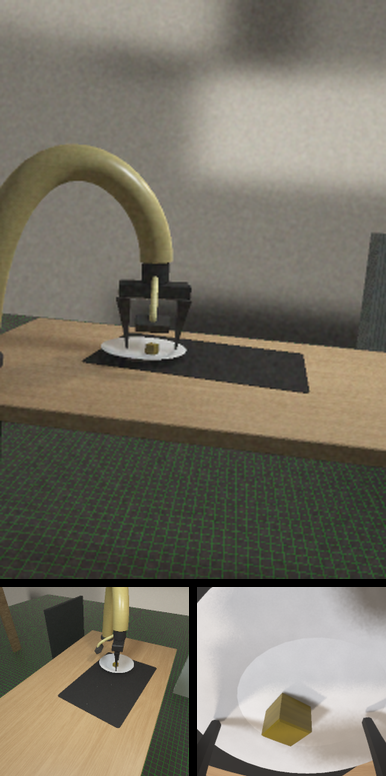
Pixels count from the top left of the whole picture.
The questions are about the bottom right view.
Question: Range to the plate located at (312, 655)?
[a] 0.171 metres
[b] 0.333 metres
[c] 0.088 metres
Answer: c

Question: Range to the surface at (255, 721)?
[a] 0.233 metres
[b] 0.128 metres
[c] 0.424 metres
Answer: b

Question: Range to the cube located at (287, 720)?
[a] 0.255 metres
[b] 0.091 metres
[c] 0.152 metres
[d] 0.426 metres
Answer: b

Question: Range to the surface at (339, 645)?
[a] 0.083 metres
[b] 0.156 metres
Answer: a

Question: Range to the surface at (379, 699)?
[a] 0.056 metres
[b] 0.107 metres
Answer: b

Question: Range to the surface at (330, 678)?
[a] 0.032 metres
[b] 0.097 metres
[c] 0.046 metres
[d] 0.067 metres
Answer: b

